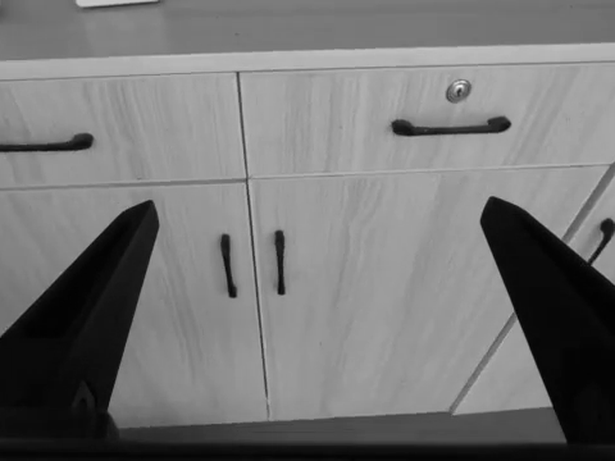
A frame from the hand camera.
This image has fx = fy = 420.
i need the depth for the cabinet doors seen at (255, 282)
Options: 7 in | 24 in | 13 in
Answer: 24 in
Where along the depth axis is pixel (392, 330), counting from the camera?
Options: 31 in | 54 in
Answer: 31 in
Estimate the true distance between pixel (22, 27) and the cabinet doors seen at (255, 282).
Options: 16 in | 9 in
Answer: 16 in
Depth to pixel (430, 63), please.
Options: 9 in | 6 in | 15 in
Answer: 15 in
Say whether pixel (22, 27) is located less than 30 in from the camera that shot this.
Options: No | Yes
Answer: Yes
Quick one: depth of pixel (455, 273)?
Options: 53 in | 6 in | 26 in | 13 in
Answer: 26 in
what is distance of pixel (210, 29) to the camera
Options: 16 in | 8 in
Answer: 16 in
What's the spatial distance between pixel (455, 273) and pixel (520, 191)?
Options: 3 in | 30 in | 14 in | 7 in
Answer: 7 in
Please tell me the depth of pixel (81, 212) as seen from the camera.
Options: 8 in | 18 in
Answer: 18 in
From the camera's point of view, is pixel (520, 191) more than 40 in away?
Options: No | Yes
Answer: No
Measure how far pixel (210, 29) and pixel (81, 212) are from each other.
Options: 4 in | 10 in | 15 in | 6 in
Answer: 10 in
